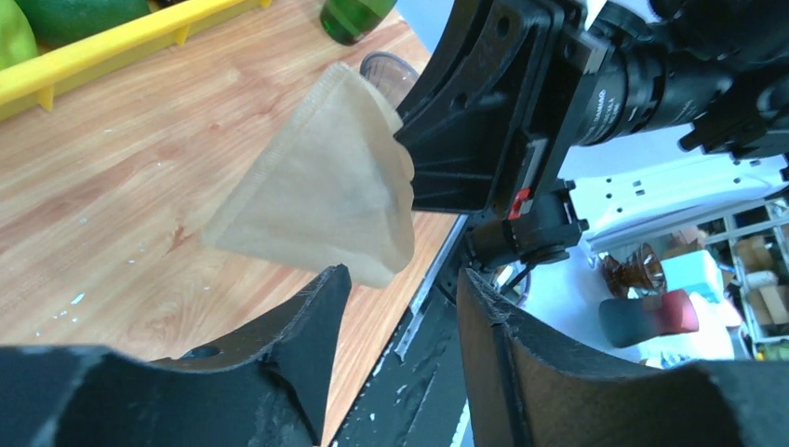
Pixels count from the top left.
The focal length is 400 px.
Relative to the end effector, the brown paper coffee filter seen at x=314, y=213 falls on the left.
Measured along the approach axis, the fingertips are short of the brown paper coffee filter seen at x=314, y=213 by 2 inches.
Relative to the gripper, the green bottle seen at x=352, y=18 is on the left.
